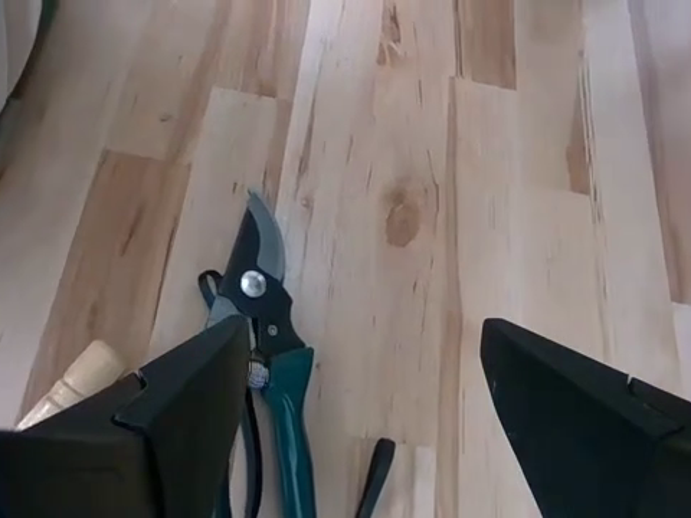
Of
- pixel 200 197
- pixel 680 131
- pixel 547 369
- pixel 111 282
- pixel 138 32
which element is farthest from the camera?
pixel 680 131

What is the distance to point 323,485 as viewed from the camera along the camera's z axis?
19.2 cm

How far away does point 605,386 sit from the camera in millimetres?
72

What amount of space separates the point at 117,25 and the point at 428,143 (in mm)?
182

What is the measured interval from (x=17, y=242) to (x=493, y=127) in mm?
253

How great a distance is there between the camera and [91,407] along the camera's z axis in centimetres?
6.3

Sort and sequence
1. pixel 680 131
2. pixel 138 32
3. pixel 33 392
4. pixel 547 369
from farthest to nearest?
pixel 680 131 → pixel 138 32 → pixel 33 392 → pixel 547 369

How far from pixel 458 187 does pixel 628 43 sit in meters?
0.18

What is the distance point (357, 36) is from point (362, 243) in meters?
0.13

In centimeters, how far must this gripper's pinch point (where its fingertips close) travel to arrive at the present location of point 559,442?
4.5

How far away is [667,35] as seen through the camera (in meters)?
0.34

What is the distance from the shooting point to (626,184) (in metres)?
0.28

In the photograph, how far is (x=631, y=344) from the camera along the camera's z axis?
0.25 m

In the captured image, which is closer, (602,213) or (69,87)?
(69,87)

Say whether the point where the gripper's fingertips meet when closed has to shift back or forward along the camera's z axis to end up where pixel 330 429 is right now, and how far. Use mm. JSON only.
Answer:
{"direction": "forward", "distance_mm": 91}

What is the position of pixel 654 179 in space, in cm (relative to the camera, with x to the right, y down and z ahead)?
(18.7, -4.8, 28.9)

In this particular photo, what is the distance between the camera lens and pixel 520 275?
24.7 cm

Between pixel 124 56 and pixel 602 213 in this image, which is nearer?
pixel 124 56

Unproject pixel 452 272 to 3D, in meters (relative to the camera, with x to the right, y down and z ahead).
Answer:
(0.054, 0.007, 0.239)

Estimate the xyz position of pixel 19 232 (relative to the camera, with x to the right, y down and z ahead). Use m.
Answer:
(-0.145, -0.012, 0.200)

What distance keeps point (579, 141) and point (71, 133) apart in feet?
0.93

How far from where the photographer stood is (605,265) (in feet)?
0.85

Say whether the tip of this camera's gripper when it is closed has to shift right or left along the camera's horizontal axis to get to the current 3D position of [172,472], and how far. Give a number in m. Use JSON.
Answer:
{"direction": "left", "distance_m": 0.030}

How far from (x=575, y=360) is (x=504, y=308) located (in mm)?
161

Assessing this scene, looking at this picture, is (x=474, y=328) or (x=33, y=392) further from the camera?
(x=474, y=328)

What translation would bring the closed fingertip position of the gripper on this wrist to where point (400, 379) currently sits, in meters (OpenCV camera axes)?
(0.020, 0.035, 0.105)

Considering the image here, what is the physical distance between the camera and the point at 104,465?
4.8 centimetres
